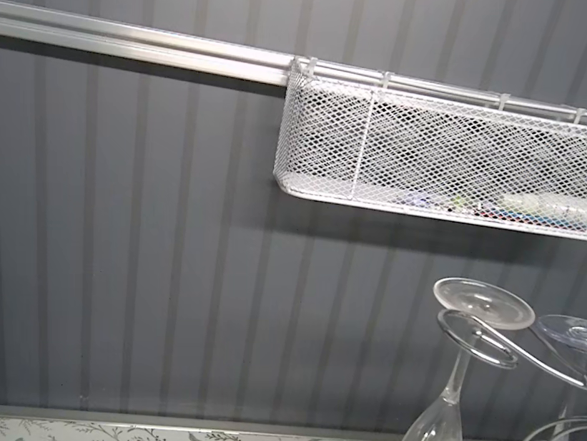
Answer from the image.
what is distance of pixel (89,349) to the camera Around 63.3 centimeters.
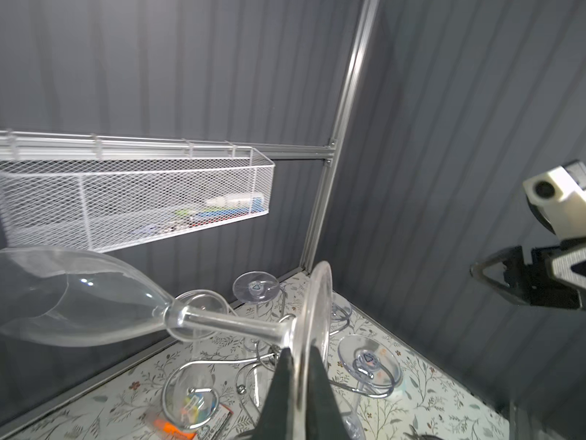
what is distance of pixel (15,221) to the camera Around 27.2 centimeters.
